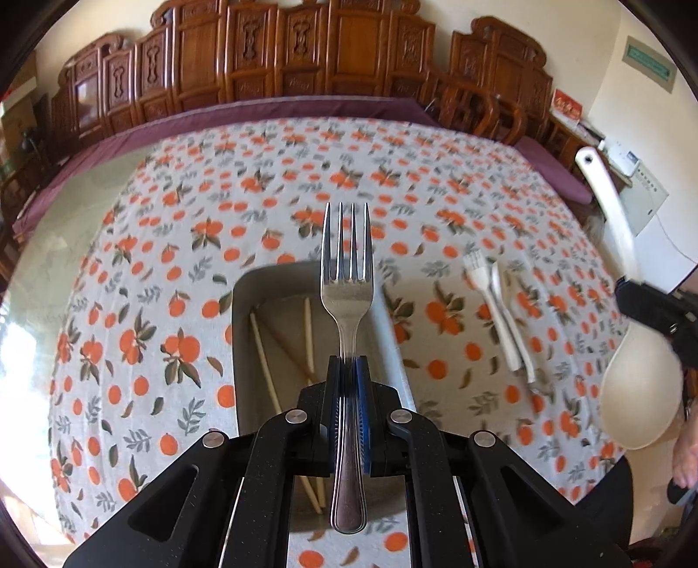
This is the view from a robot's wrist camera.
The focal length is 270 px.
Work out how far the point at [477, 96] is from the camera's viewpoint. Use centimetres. Maybe 63.3 centimetres.
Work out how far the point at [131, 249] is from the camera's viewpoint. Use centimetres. Maybe 28.0 centimetres.
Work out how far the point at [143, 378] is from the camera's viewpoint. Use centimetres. Maybe 20.2 centimetres.
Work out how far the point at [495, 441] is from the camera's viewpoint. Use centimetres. Maybe 6.2 centimetres.
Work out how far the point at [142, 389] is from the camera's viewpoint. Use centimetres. Maybe 19.6 centimetres.
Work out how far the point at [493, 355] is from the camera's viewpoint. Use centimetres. Maybe 25.5 centimetres.
